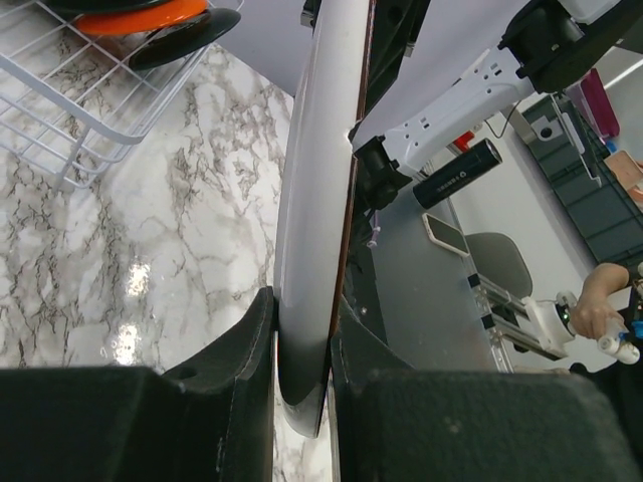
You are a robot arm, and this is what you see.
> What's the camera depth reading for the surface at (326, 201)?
Looks like 9.8 centimeters.
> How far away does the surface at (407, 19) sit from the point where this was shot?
About 21.8 centimeters from the camera.
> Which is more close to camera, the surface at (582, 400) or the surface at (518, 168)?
the surface at (582, 400)
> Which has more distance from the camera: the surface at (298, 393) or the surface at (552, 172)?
It's the surface at (552, 172).
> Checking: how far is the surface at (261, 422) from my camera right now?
Around 8.6 centimeters.
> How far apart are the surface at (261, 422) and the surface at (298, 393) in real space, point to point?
It comes to 2.5 centimeters.
